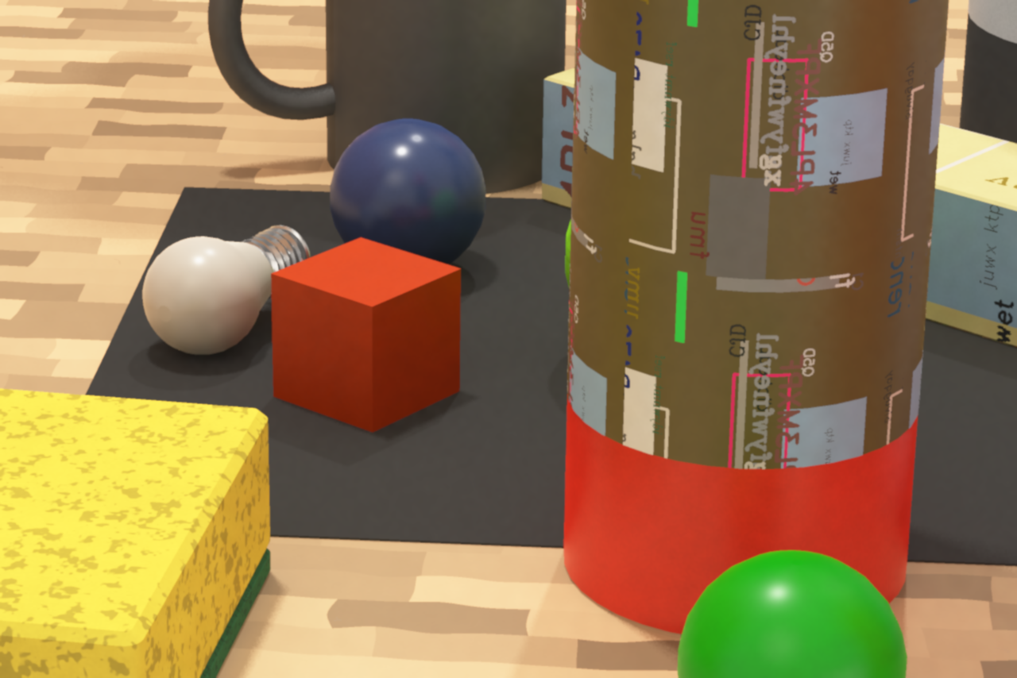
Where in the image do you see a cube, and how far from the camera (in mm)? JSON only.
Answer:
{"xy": [365, 333], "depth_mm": 707}

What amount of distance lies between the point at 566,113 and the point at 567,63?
147mm

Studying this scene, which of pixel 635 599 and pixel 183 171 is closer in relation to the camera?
pixel 635 599

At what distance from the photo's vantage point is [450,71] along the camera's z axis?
0.857 m

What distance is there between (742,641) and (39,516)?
5.60 inches

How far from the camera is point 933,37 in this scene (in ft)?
1.935

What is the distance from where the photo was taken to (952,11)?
3.474ft

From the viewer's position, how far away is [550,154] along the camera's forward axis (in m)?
0.860

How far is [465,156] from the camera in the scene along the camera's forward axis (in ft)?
2.616

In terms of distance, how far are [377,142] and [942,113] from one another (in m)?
0.237

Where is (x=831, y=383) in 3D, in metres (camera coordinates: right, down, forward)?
(0.066, 0.009, 0.601)

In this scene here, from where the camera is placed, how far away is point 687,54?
57.5 cm

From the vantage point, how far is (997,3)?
2.919 feet

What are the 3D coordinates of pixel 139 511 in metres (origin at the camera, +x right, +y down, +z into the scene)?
(-0.073, 0.034, 0.586)

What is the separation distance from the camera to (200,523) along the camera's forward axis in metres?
0.584

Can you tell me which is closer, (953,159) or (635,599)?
(635,599)

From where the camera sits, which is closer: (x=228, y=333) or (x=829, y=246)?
(x=829, y=246)

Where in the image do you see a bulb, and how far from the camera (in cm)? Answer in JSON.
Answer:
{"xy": [215, 287], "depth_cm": 74.1}

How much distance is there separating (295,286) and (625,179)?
14.6cm
